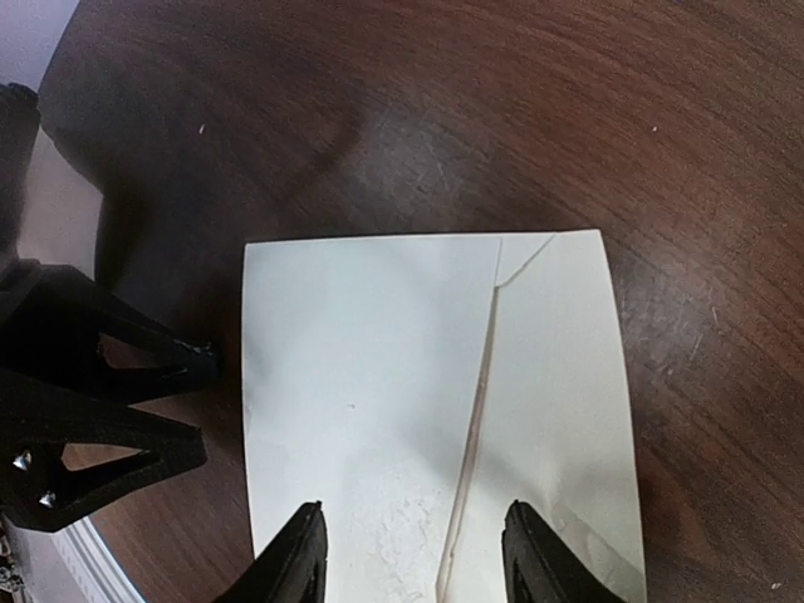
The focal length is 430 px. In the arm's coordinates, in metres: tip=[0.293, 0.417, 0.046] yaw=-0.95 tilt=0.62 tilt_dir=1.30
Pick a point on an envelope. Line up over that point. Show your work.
Envelope: pixel (434, 380)
Spot straight below the gripper: (453, 487)
Offset right in the picture ≈ -0.005 m
Offset up in the picture ≈ 0.033 m
Picture right, in the arm's axes = (cos(yaw), sin(yaw)) = (cos(-0.95), sin(-0.95)) = (0.582, -0.813)
Picture up, in the arm's axes = (-sin(yaw), cos(yaw)) = (0.813, 0.582)
Move = offset right × picture right + offset up × picture up = -0.005 × (0.582, -0.813) + 0.033 × (0.813, 0.582) = (0.024, 0.023) m
Target = tip + move = (0.293, 0.417) + (0.024, 0.023) = (0.317, 0.440) m
Length of the move = √(0.024² + 0.023²) = 0.033 m
Lined up before the move (within 0.02 m)? 0.033 ≥ 0.02, so no
